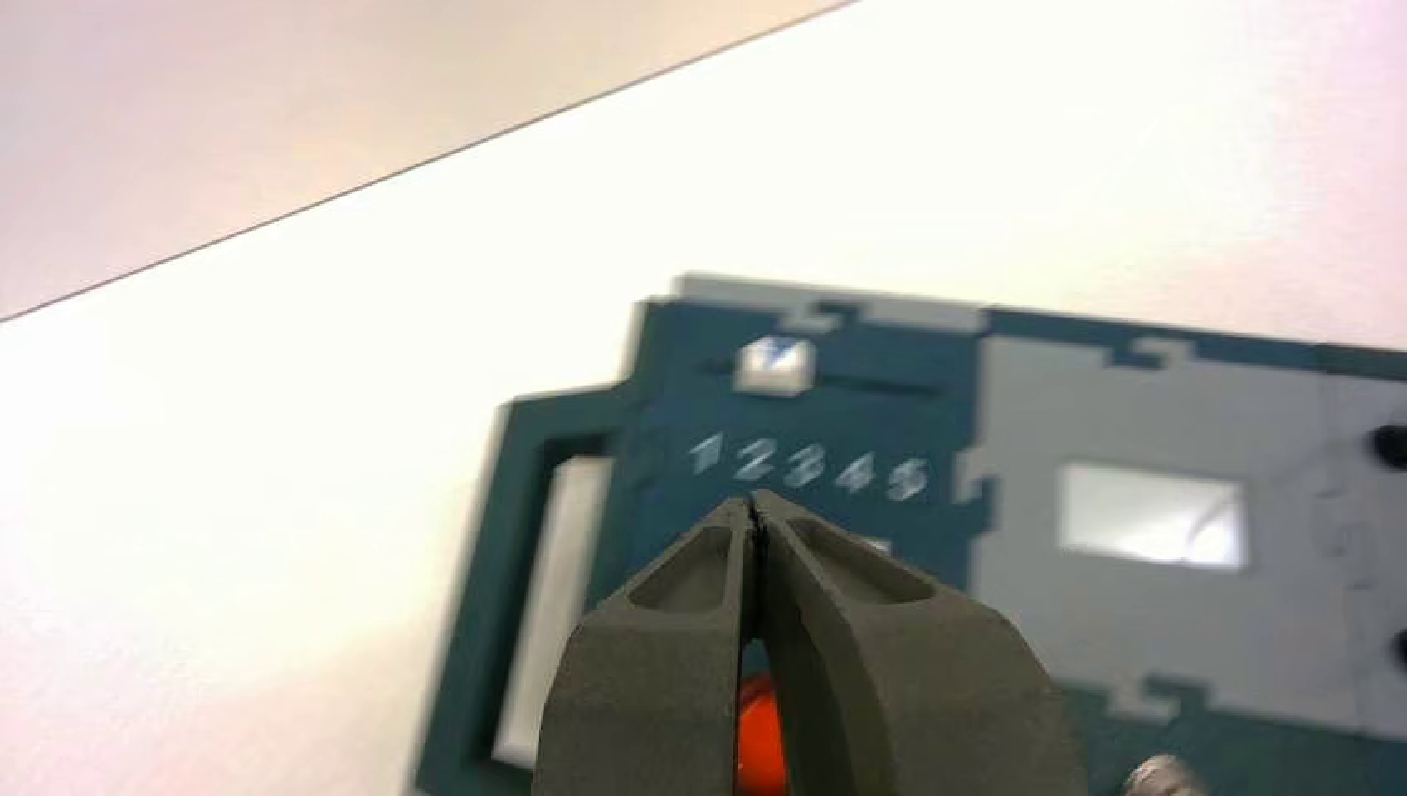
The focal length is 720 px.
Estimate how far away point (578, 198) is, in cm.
36.6
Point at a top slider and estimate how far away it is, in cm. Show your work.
Location: (774, 367)
Endpoints: (735, 366), (815, 366)
Size in pixels = 815 − 735 = 80 px
Real size ≈ 2.5 cm
Distance = focal length × real size ÷ size in pixels = 720 × 2.5 ÷ 80 = 22.5 cm
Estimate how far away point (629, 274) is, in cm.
34.7
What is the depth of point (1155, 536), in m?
0.202
